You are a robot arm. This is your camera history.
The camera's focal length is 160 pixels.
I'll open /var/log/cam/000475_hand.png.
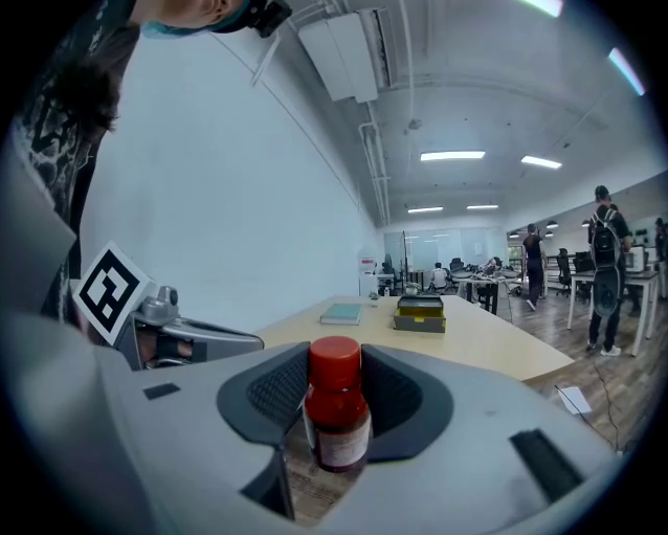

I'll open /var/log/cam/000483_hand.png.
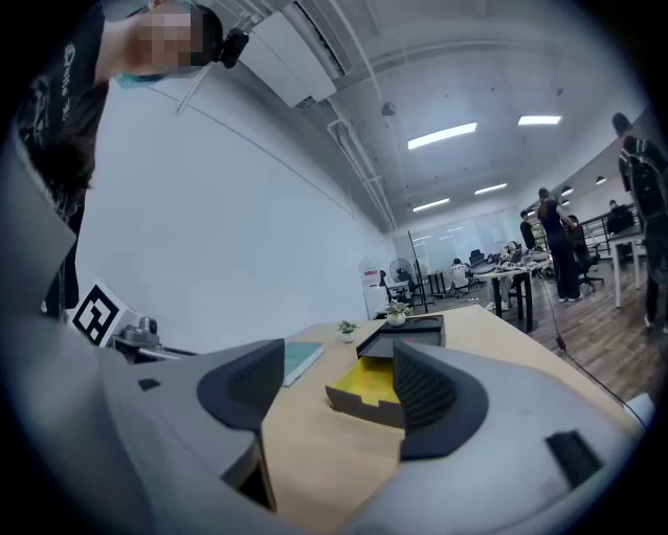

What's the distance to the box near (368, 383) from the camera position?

0.32 m

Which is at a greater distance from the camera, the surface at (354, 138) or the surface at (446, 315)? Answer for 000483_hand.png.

the surface at (354, 138)

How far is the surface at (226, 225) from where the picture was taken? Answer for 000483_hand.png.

0.72 m

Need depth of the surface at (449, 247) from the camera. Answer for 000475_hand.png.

4.73 m

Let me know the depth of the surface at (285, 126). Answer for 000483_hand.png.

1.46 m

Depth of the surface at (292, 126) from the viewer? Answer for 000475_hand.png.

0.95 m

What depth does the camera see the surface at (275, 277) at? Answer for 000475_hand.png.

0.79 m

